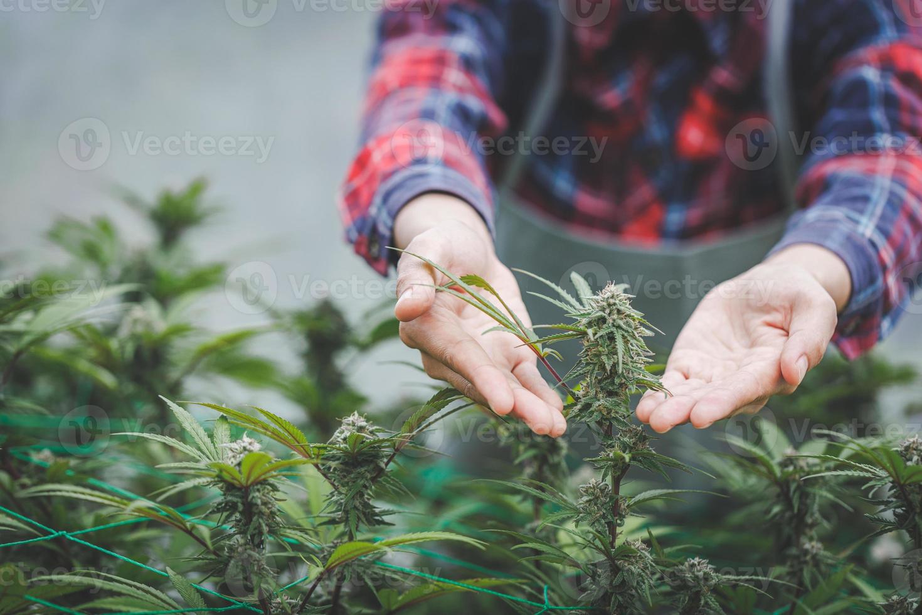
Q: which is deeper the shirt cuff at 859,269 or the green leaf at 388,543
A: The shirt cuff.
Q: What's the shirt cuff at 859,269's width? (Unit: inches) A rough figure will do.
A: 4 inches.
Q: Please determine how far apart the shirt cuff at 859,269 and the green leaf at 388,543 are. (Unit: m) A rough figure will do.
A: 0.42 meters.
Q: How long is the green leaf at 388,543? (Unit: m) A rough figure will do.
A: 0.08 meters.
